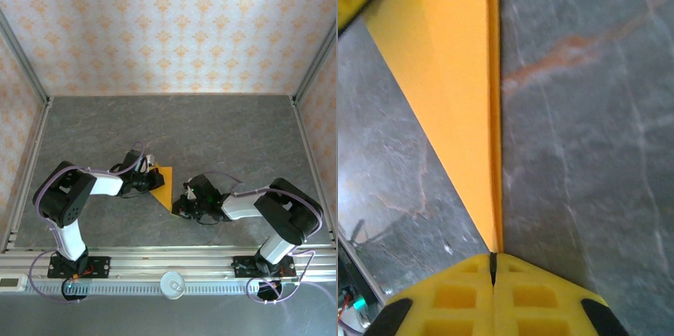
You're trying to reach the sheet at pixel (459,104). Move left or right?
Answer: Left.
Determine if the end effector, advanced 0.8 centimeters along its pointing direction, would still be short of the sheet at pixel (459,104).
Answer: Yes.
